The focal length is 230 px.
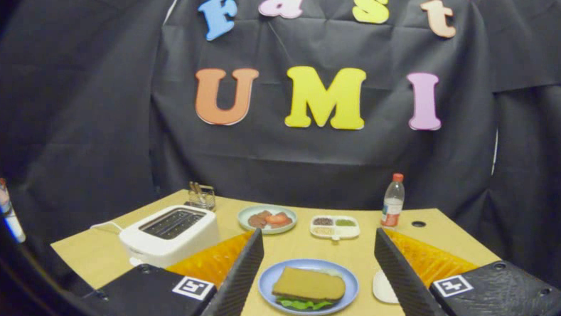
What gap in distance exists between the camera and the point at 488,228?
0.743m

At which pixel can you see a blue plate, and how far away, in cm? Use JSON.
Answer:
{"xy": [350, 295], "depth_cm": 36.4}

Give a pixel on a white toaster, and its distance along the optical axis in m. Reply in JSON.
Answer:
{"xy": [170, 233], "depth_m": 0.358}

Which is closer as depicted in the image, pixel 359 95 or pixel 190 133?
pixel 359 95

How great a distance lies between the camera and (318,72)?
0.952 m

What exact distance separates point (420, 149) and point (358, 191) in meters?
0.369

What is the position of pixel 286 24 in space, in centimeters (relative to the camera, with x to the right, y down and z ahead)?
(0.0, -73.2, 93.3)

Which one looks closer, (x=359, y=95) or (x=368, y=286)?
(x=368, y=286)

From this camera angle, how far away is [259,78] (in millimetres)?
997

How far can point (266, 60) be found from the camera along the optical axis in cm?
97.9

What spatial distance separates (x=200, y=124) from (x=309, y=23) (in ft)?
2.504

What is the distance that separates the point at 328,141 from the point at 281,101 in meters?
0.291

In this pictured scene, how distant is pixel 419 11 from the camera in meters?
0.779

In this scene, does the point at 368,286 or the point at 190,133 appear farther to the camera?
the point at 190,133

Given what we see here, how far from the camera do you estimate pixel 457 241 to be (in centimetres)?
51.5

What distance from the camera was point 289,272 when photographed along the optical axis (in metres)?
0.427

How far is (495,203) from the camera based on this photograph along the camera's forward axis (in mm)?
720

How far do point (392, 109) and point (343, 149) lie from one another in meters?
0.307

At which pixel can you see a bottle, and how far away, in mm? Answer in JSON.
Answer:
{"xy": [392, 202], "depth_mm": 633}

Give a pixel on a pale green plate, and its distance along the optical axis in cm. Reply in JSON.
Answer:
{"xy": [267, 218], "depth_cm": 76.6}

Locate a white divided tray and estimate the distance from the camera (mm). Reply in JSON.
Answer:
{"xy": [334, 226], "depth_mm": 721}

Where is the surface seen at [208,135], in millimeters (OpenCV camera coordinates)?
(-343, -111, 1045)
